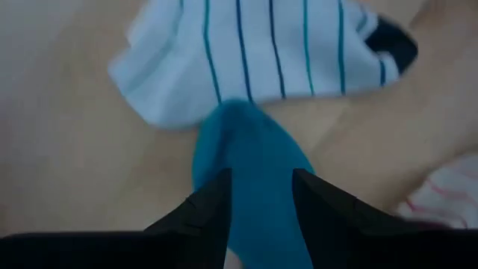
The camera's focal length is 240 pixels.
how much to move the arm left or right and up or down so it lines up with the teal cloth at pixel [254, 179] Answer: Left by 0.2 centimeters and down by 2.0 centimeters.
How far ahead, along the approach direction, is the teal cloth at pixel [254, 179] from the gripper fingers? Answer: 3.3 centimeters.
